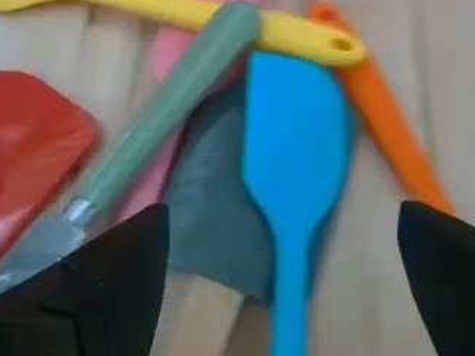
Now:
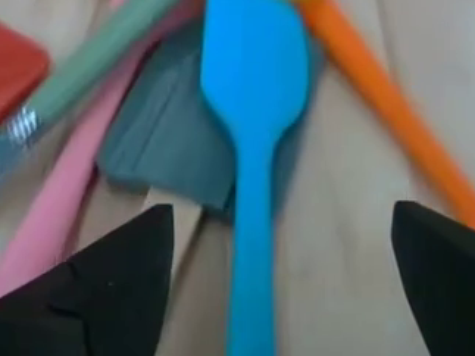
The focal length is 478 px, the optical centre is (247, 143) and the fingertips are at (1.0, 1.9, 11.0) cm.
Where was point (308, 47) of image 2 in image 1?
[345, 126]
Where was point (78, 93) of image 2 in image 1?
[129, 178]
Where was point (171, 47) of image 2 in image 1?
[214, 106]
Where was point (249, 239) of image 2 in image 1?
[286, 322]
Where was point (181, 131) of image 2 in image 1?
[224, 219]
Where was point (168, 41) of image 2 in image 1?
[211, 101]
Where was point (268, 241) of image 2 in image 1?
[303, 324]
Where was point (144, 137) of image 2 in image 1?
[191, 222]
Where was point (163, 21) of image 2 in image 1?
[206, 93]
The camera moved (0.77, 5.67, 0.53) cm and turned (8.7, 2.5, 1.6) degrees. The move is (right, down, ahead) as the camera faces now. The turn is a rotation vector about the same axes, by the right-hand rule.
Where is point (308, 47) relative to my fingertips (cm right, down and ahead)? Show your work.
Same point in image 1: (345, 126)
Lens distortion: small
Corrected for the turn = (345, 126) rotated by (-8.7, -2.5, -1.6) degrees = (324, 196)
Disparity in y = 196 − 47 = 149 px
Pixels from centre = 196 − 143 = 53 px
Depth = (focal length × move down − pixels from centre × move ahead) / disparity = (478 × 5.67 − 53 × 0.53) / 149 = (2710.26 − 28.09) / 149 = 2682.17 / 149 = 18.0 cm
Right of the camera = (x − centre x) × depth / focal length = (308 − 247) × 18.0 / 478 = 2.3 cm
Down from the camera = (y − centre y) × depth / focal length = (47 − 143) × 18.0 / 478 = -3.6 cm
Offset = (right, down, depth) − fingertips = (2.3, -3.6, 18.0) − (1.0, 1.9, 11.0) = (1.3, -5.5, 7.0) cm
Between the fingers? no
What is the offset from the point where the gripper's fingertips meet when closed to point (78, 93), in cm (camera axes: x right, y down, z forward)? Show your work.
Same point in image 1: (129, 178)
Lens distortion: small
Corrected for the turn = (129, 178) rotated by (-8.7, -2.5, -1.6) degrees = (106, 257)
Disparity in y = 257 − 93 = 164 px
Pixels from centre = 257 − 143 = 114 px
Depth = (focal length × move down − pixels from centre × move ahead) / disparity = (478 × 5.67 − 114 × 0.53) / 164 = (2710.26 − 60.42) / 164 = 2649.84 / 164 = 16.2 cm
Right of the camera = (x − centre x) × depth / focal length = (78 − 247) × 16.2 / 478 = -5.7 cm
Down from the camera = (y − centre y) × depth / focal length = (93 − 143) × 16.2 / 478 = -1.7 cm
Offset = (right, down, depth) − fingertips = (-5.7, -1.7, 16.2) − (1.0, 1.9, 11.0) = (-6.7, -3.6, 5.2) cm
Between the fingers? no
